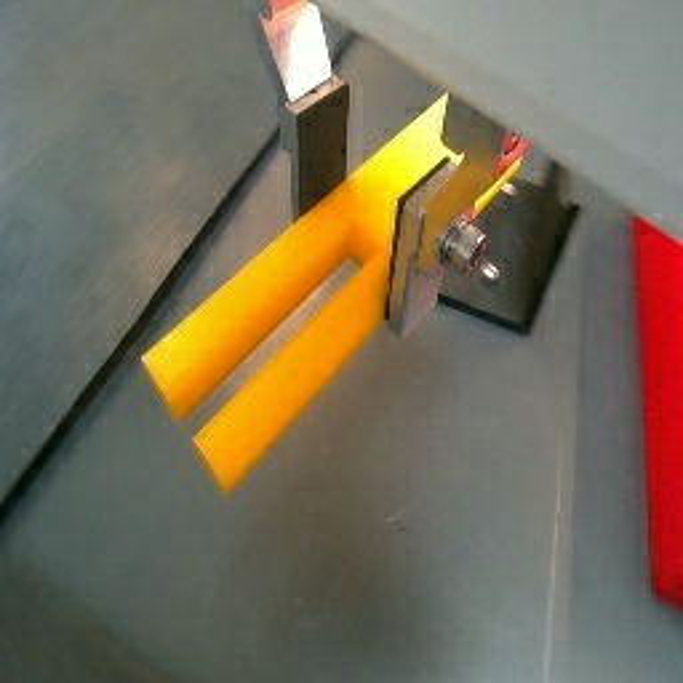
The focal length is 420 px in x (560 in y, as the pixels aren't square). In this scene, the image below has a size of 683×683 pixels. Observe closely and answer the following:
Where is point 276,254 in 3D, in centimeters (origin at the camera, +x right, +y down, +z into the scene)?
(-1.8, -2.1, 13.4)

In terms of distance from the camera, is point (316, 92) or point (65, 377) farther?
point (65, 377)

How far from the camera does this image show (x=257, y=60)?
35.8cm

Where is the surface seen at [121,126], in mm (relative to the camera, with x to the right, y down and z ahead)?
(-138, -106, 269)

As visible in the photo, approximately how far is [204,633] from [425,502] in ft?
0.37

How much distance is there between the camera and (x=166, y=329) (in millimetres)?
264

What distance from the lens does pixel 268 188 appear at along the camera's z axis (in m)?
0.34

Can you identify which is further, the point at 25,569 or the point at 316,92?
the point at 25,569

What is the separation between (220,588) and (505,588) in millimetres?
130

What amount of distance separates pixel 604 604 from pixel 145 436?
0.766 feet

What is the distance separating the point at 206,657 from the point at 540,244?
0.25m

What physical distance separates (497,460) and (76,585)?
211 mm

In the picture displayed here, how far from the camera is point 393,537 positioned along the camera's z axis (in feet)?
0.66

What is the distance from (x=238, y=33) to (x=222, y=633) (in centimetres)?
33.8

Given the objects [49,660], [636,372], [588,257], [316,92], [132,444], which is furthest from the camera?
[588,257]

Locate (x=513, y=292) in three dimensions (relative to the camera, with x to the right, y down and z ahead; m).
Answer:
(0.117, -0.025, 0.270)

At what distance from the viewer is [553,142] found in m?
0.06

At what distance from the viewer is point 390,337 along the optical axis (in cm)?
26.1

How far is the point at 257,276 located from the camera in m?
0.13

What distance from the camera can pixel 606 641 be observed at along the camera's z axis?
0.587 ft

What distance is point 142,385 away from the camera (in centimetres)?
24.3

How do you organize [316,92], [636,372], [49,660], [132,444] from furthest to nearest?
1. [636,372]
2. [132,444]
3. [49,660]
4. [316,92]

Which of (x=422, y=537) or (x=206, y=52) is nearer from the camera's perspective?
(x=422, y=537)
